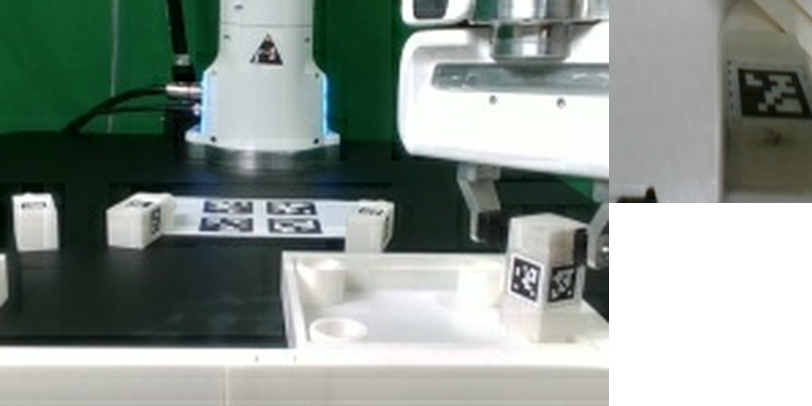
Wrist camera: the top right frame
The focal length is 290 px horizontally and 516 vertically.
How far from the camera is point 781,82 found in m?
0.089

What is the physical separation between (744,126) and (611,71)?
94mm

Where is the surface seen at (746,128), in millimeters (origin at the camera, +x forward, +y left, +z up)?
(73, -9, -4)

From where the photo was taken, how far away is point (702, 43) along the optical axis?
144 millimetres

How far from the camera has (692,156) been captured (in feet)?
0.520

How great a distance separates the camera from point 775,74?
0.304 feet

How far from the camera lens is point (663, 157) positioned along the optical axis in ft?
0.521

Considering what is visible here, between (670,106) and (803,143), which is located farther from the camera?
(670,106)

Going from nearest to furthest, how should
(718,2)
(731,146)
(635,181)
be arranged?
(731,146) → (718,2) → (635,181)

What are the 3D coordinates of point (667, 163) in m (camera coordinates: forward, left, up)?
(0.160, 0.023, -0.018)

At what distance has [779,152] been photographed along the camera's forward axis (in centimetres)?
6.7

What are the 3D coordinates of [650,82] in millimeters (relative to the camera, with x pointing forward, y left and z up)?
(149, 29, 6)

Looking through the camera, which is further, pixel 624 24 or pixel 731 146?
pixel 624 24

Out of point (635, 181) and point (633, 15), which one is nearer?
point (633, 15)

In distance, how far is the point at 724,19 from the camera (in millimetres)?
141

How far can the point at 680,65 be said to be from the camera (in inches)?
5.77

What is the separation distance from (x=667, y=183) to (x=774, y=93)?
0.092 metres

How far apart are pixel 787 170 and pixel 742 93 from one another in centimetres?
2.5

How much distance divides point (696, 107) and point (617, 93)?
0.127 ft

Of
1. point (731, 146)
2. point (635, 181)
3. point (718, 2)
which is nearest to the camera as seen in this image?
point (731, 146)

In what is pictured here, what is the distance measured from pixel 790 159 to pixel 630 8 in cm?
9.9

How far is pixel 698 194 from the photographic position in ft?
0.537
